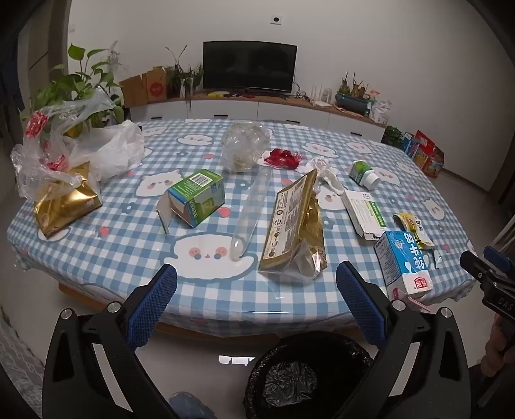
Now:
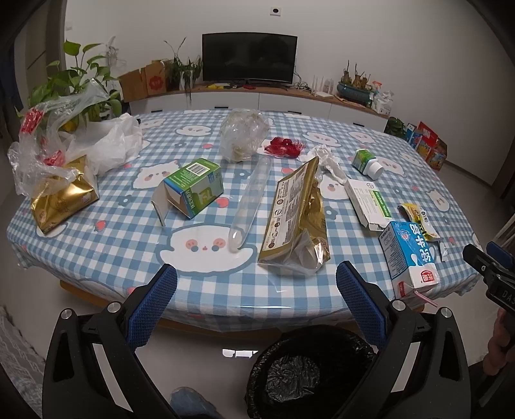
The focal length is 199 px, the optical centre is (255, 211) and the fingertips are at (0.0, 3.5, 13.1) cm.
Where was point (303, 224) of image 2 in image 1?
[302, 235]
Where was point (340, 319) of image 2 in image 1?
[337, 325]
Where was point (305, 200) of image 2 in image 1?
[304, 211]
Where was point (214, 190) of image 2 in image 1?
[216, 201]
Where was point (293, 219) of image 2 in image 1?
[292, 229]
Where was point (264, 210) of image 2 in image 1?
[264, 220]
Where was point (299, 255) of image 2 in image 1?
[298, 263]
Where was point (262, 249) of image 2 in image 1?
[262, 258]
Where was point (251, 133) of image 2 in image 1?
[252, 145]
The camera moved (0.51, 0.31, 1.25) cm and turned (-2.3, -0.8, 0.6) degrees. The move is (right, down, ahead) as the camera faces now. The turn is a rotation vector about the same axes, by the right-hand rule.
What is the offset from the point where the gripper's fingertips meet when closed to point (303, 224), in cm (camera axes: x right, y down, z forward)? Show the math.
Same point in image 1: (302, 235)
Lens distortion: small
With the camera's turn undone = (302, 235) rotated by (2.3, 0.8, -0.6) degrees = (305, 226)
Disparity in x = 305 - 303 = 2 px, too small to triangulate
Estimated depth ≈ 26.0 cm
Right of the camera = (x - centre x) × depth / focal length = (303 - 255) × 26.0 / 199 = 6.3 cm
Down from the camera = (y - centre y) × depth / focal length = (224 - 211) × 26.0 / 199 = 1.7 cm
From the fingertips = (right, down, depth) - fingertips = (6.3, 1.7, 26.0) - (0.0, 3.5, 13.1) = (6.3, -1.8, 12.9) cm
Between the fingers? no
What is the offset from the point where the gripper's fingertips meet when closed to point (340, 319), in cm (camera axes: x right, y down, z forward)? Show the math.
Same point in image 1: (337, 325)
Lens distortion: too large to triangulate
Estimated depth ≈ 22.2 cm
Right of the camera ≈ 11.5 cm
Down from the camera ≈ 14.6 cm
From the fingertips = (right, down, depth) - fingertips = (11.5, 14.6, 22.2) - (0.0, 3.5, 13.1) = (11.5, 11.1, 9.1) cm
Between the fingers? no
